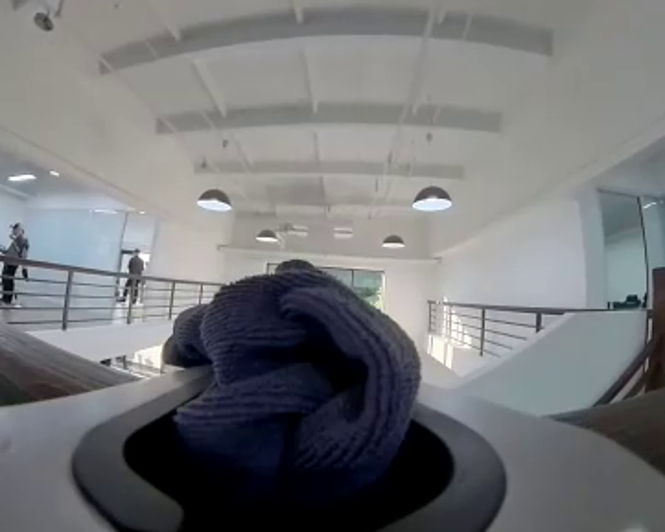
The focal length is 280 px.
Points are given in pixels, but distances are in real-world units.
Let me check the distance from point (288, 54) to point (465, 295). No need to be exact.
4.9 meters
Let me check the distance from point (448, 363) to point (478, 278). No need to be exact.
1.8 meters
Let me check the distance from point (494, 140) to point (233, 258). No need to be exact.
6.4 meters
